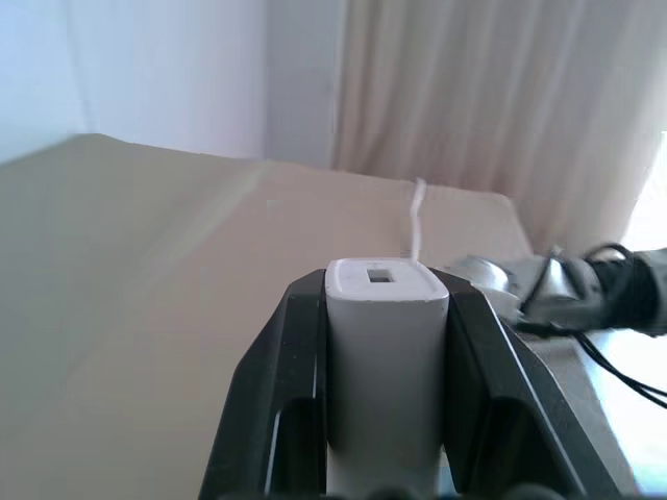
Prompt: Please identify which of the surface at 350,481 and the surface at 576,308 is nearest the camera.
Response: surface at 350,481

Prompt: Give the depth of the surface at 114,78 relative to the camera. (in m) No need to be exact. Digits only.
Response: 0.85

Prompt: I'd like the distance from the camera to the spot located at 384,355. (in m) No need to be exact. Digits only.
Response: 0.07

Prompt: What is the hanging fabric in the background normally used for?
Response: It is normally used to cover a window and block light or give privacy.

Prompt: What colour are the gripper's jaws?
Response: The gripper's jaws are black.

Prompt: Say which is nearer to the lens: the surface at 472,265 or the surface at 402,264.
Response: surface at 402,264

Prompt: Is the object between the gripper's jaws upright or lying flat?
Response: Upright

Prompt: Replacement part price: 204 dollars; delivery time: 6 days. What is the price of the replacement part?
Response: The replacement part costs 204 dollars.

